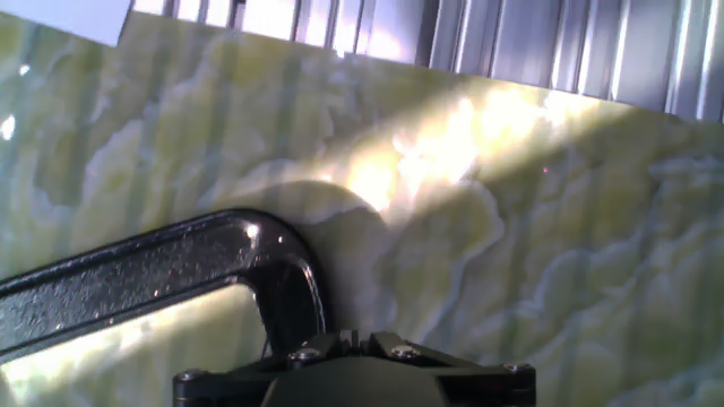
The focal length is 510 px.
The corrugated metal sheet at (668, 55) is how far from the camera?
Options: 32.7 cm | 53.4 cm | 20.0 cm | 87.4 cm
32.7 cm
